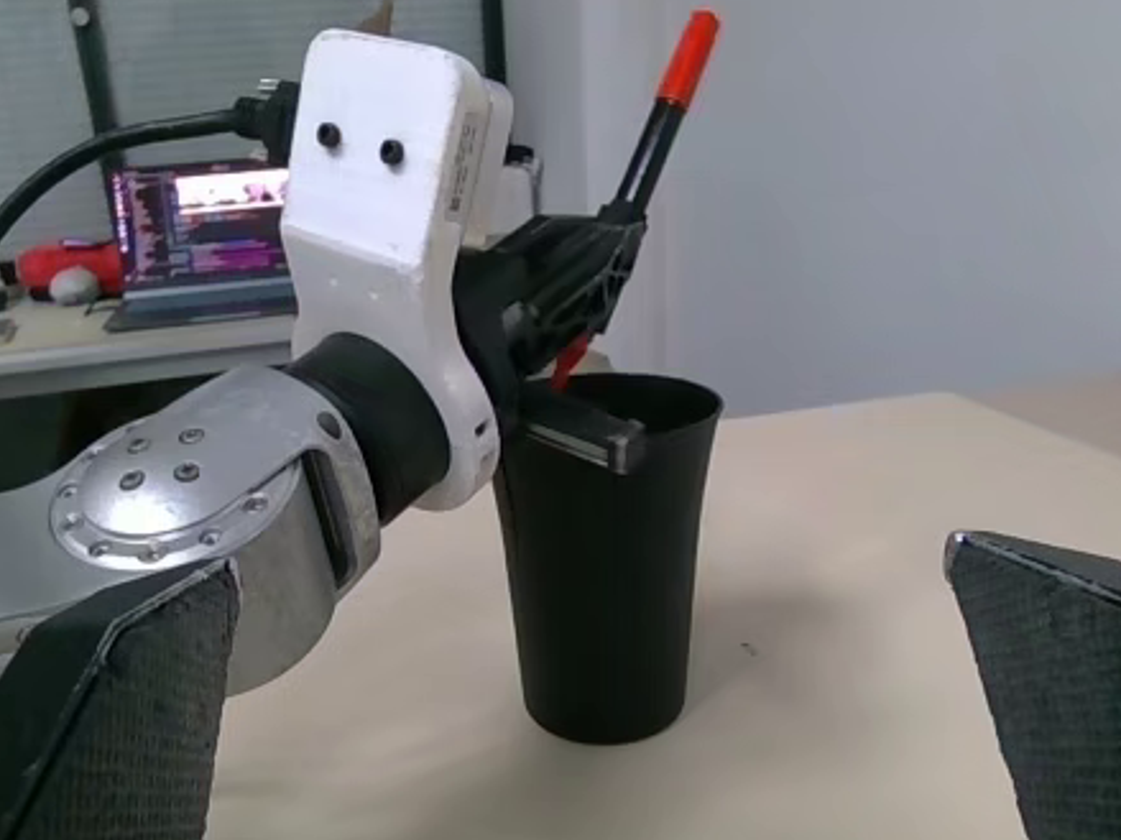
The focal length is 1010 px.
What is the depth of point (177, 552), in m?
0.192
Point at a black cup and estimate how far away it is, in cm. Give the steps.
Pixel: (611, 560)
Opposite edges: (504, 545), (696, 569)
Apparent span = √((696 − 504)² + (569 − 545)²) = 193 px
Real span ≈ 6.4 cm
Distance from the camera = focal length × real span ÷ apparent span = 1010 × 6.4 ÷ 193 = 33.5 cm
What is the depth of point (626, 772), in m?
0.336
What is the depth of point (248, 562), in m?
0.197
